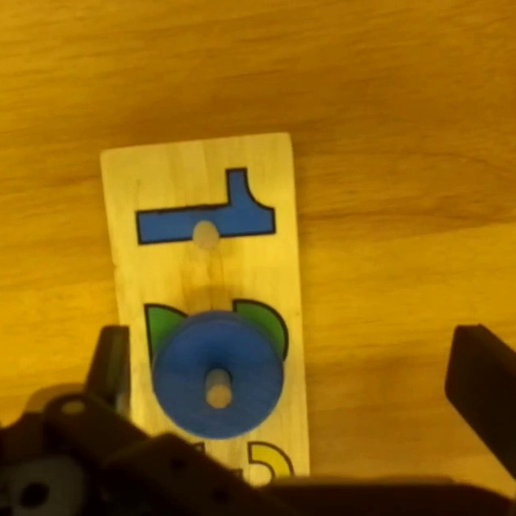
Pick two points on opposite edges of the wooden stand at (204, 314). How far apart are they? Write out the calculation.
Actual size ≈ 5.5 cm
Edges: (120, 322), (301, 305)
Size in the image = √((301 - 120)² + (322 - 305)²) = 182 px
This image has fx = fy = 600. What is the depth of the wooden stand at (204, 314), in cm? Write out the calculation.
Distance = focal length · actual size / size in the image = 600 · 5.5 / 182 = 18.1 cm
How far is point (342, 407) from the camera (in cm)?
19.5
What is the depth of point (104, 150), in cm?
17.3
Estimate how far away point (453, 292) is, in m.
0.18
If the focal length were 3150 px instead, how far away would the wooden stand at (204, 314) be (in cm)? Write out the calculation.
Distance = focal length · actual size / size in the image = 3150 · 5.5 / 182 = 95.2 cm
